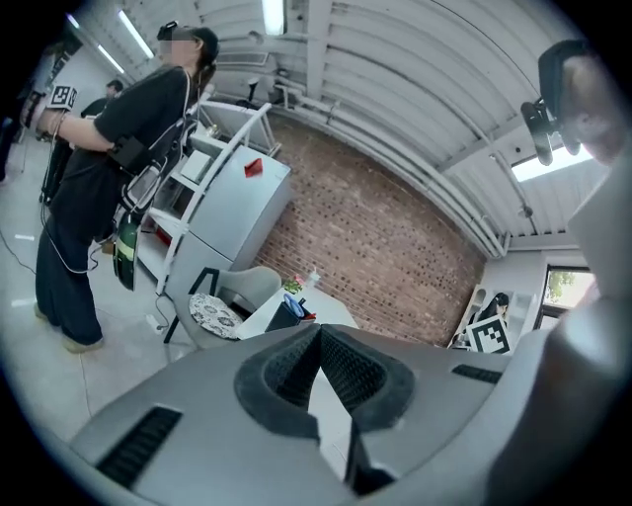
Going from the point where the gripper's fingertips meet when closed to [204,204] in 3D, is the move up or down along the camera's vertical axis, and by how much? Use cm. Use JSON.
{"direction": "up", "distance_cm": 43.9}

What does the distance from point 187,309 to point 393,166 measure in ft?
7.83

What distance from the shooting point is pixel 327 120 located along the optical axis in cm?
147.1

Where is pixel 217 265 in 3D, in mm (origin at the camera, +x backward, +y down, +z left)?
(-1030, 110, 780)

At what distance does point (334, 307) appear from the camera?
1.19m

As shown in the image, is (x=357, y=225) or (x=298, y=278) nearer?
(x=298, y=278)

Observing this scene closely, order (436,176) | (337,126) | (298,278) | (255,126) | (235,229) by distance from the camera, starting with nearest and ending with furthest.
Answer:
(298,278) < (235,229) < (255,126) < (436,176) < (337,126)

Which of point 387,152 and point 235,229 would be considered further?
point 387,152

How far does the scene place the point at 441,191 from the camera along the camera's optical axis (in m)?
1.53

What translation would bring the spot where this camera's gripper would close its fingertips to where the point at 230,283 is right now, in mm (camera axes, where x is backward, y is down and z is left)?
(-838, 171, 622)

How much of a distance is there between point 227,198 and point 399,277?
205.7cm

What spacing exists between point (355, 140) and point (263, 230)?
5.067 feet

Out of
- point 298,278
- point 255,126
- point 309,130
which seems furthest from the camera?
point 309,130

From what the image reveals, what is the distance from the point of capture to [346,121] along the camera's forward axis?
57.12 inches

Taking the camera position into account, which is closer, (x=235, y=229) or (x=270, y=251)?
(x=235, y=229)

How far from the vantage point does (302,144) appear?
172.0 centimetres

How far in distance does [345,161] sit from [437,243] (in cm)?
175.2

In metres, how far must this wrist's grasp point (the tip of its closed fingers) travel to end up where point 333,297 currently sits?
1.55

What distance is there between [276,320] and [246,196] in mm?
998

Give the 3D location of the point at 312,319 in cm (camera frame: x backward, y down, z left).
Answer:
(-42.7, 20.8, 1.7)

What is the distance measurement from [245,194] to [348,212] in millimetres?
1156

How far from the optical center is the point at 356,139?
5.127 ft

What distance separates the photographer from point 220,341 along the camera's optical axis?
58.0 centimetres

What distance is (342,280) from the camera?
5.645 feet

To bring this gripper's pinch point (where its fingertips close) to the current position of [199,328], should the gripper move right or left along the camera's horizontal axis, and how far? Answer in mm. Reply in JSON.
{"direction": "left", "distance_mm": 576}

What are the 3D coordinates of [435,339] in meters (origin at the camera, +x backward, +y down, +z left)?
(-1.794, 1.402, -1.866)

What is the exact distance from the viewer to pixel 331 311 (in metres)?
1.03
